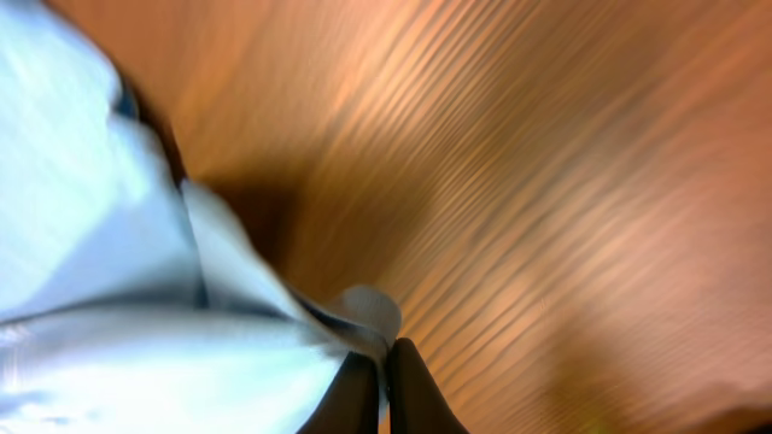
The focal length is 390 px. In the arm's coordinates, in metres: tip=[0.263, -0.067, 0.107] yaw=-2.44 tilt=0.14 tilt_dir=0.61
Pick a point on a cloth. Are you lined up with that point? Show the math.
Cloth: at (81, 206)
Where the gripper would land: (415, 190)
Offset right in the picture ≈ -0.216 m
Offset up in the picture ≈ -0.027 m
Picture right, in the arm's axes = (cos(yaw), sin(yaw)) = (cos(-2.44), sin(-2.44)) = (-0.764, -0.645)
Picture up, in the arm's axes = (-sin(yaw), cos(yaw)) = (0.645, -0.764)
Move = offset right · picture right + offset up · picture up = -0.216 · (-0.764, -0.645) + (-0.027) · (0.645, -0.764) = (0.148, 0.160) m
New position = tip + move = (0.263, -0.067) + (0.148, 0.160) = (0.411, 0.093) m
Length of the move = √(0.148² + 0.160²) = 0.218 m
Lined up (within 0.02 m)? 0.218 ≥ 0.02, so no
